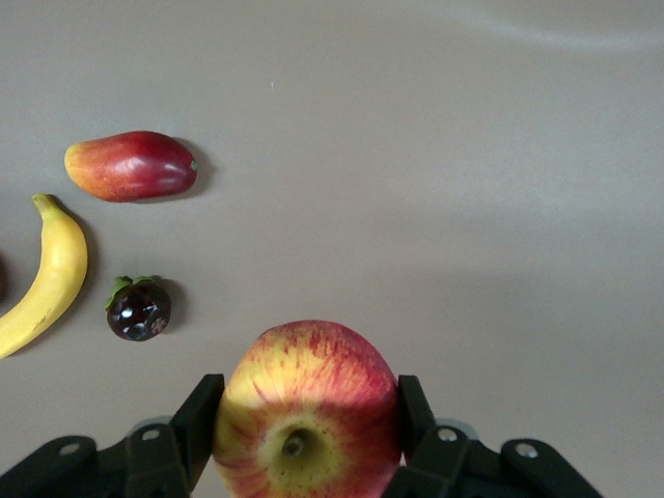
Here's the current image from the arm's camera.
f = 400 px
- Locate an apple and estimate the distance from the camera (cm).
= [307, 410], 12 cm
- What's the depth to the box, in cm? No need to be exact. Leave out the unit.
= Not visible
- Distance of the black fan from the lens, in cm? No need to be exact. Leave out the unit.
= Not in the image
